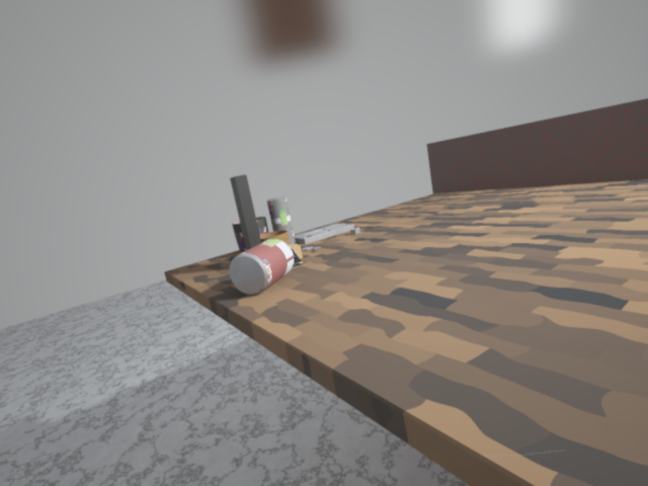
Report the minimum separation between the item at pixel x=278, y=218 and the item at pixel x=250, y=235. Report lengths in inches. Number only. 4
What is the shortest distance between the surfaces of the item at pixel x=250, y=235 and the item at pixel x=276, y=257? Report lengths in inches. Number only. 4
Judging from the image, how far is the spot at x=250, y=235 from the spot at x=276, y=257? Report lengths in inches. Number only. 8
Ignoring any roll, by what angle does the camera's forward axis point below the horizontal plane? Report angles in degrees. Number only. 11
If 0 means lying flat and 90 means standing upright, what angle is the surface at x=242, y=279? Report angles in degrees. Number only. 90
